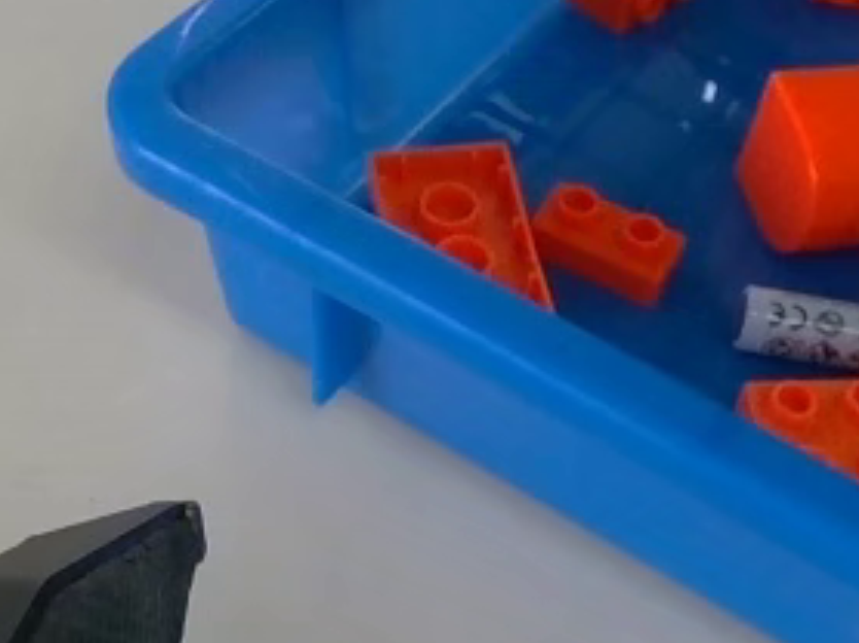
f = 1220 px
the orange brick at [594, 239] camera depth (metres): 0.250
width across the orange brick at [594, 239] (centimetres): 1.7
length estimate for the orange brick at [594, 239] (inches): 1.2
